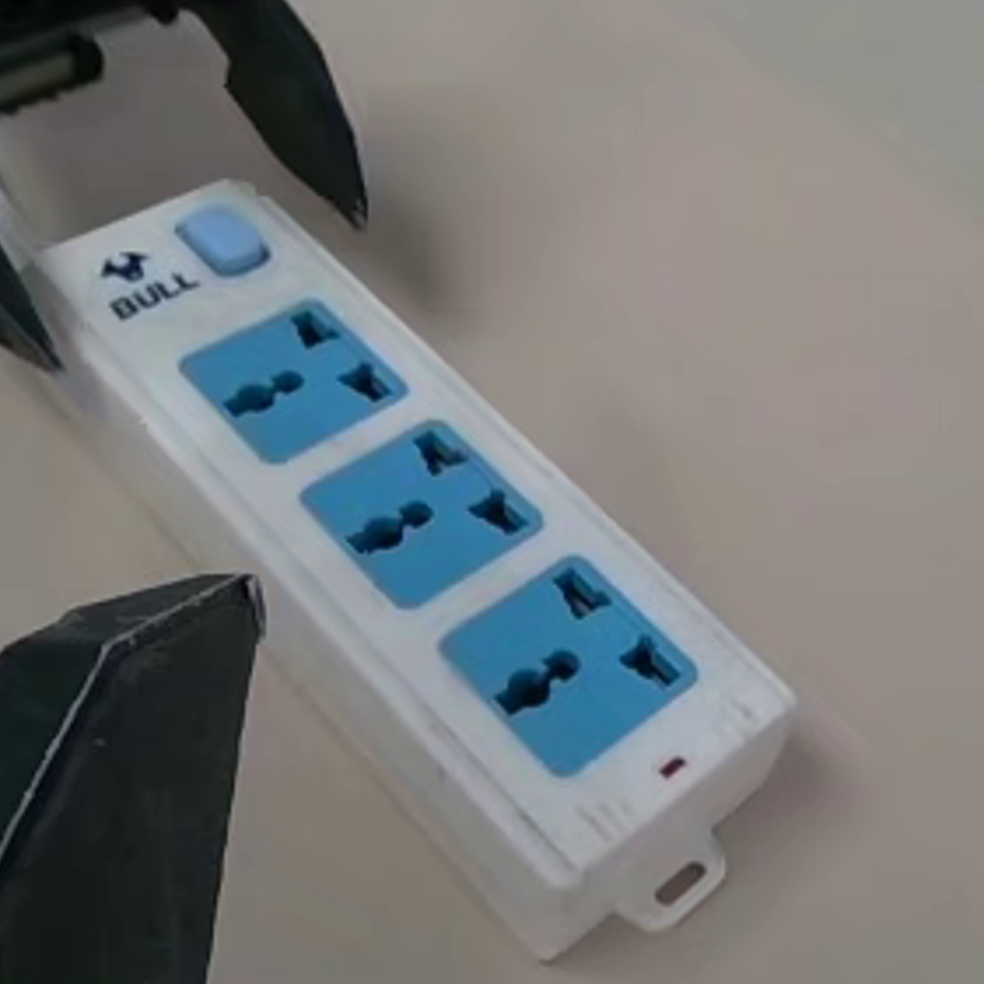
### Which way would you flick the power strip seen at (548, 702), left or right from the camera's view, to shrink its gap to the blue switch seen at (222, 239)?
Left.

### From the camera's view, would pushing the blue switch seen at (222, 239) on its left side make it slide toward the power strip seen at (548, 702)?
Yes.

